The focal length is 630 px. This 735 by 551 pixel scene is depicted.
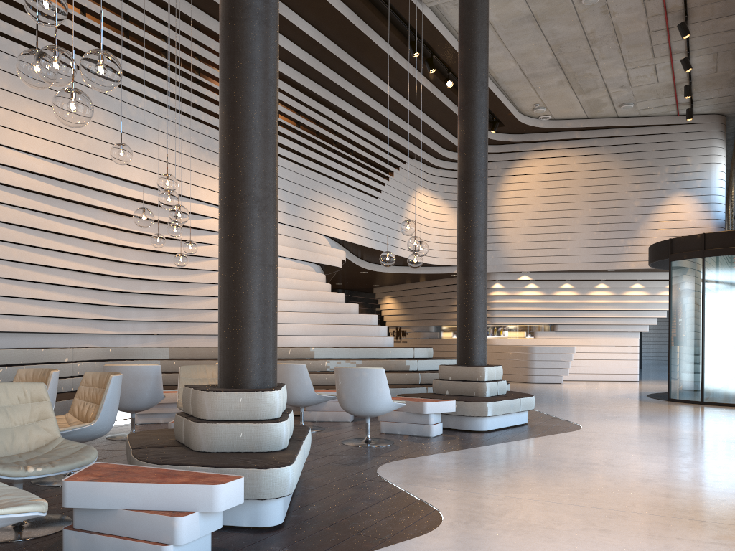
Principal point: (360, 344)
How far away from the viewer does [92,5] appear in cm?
706

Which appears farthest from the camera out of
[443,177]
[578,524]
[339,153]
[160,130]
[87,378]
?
[443,177]

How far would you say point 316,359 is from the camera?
943 cm

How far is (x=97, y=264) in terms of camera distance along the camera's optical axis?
298 inches

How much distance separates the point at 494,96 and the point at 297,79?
452 cm

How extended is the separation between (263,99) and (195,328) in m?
5.40

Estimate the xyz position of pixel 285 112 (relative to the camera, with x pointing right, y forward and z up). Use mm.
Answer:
(-1211, 10245, 3752)

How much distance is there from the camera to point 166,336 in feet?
28.9

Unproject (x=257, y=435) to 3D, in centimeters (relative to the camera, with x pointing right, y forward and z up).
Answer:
(-60, 367, -53)

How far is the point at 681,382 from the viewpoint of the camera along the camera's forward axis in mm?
10566

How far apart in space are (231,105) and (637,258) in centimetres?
1292

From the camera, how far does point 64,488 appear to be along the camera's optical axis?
2.87 meters

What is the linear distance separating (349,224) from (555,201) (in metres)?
5.88

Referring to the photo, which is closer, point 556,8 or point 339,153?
point 556,8

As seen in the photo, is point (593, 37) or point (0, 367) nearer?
point (0, 367)

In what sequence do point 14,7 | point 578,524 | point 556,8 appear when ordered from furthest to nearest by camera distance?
1. point 556,8
2. point 14,7
3. point 578,524

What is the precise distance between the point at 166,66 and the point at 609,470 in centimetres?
703

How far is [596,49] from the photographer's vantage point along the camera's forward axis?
36.5ft

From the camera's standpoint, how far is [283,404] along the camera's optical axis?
4158 mm

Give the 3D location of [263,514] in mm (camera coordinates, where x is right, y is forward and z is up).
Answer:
(-511, 3358, -907)

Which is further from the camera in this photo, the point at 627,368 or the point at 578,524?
the point at 627,368

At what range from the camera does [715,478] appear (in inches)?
185

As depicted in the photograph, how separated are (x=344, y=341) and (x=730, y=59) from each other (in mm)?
8824
